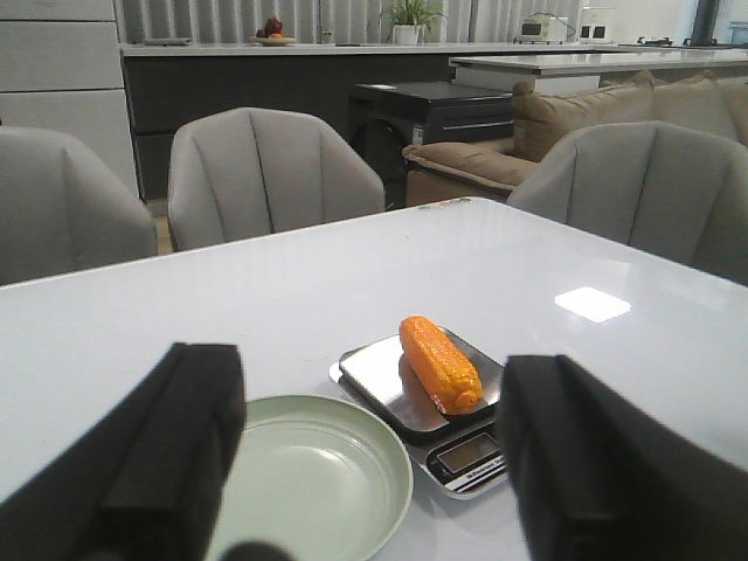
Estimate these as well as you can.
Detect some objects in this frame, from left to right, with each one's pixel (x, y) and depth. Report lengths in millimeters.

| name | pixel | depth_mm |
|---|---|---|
| gray upholstered chair | [63, 209] | 1053 |
| gray upholstered chair | [241, 173] | 1265 |
| light green plate | [313, 478] | 462 |
| silver kitchen scale | [462, 455] | 467 |
| beige cushion | [490, 168] | 1843 |
| gray upholstered chair | [674, 193] | 1170 |

